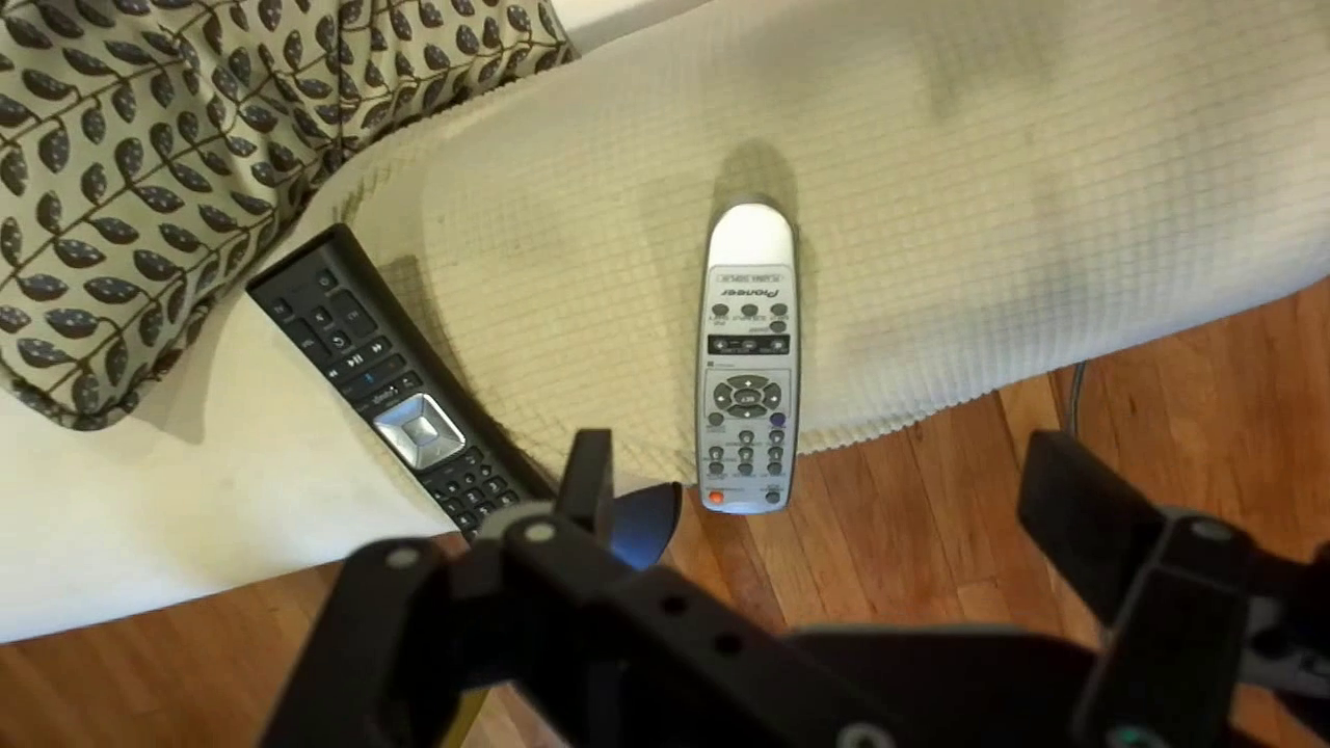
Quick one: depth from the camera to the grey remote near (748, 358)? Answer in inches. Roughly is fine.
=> The grey remote near (748, 358) appears at a camera distance of 13 in.
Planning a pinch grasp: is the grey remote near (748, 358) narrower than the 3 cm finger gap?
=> No
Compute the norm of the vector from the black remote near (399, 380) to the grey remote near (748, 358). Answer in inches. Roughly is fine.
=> From the black remote near (399, 380) to the grey remote near (748, 358) it is 6 in.
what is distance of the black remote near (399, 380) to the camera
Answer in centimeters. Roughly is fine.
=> The z-distance from the camera to the black remote near (399, 380) is 34 cm.
